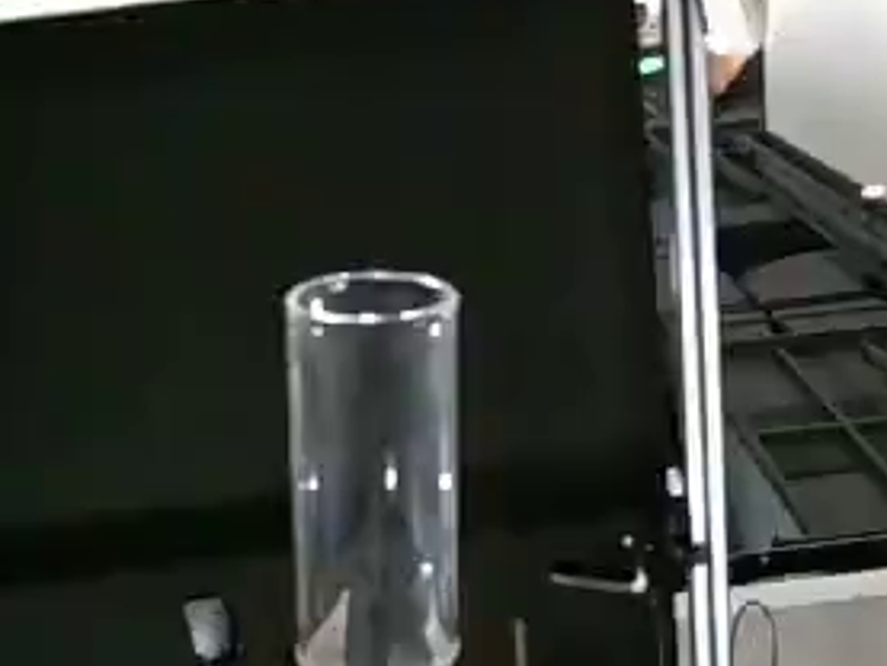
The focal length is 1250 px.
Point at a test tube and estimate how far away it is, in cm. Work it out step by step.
Location: (369, 331)
Opposite edges: (299, 649), (456, 649)
Span in the image = 456 - 299 = 157 px
Actual span ≈ 1.8 cm
Distance = focal length * actual span / span in the image = 1250 * 1.8 / 157 = 14.3 cm
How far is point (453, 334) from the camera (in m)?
0.138
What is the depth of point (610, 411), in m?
1.431
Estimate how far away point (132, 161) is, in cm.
131.7
